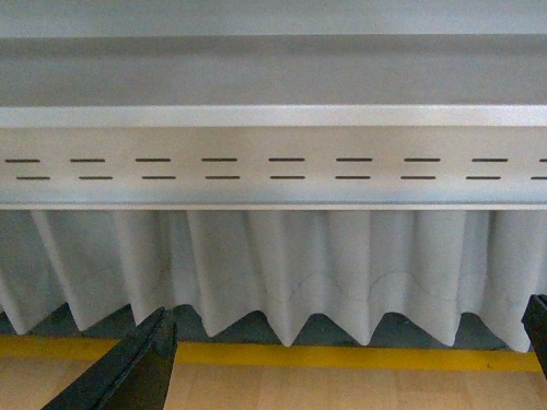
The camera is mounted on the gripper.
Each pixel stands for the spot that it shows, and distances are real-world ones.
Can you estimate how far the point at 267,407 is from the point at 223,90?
That's roughly 52.9 centimeters.
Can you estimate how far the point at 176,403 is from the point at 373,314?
That's roughly 36.7 centimeters.
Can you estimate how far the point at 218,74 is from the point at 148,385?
That's roughly 42.3 centimeters.
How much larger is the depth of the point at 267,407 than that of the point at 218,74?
It's 24.6 centimeters deeper.
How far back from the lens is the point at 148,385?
I'd estimate 8.6 centimeters.
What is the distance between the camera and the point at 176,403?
About 72.6 centimeters.
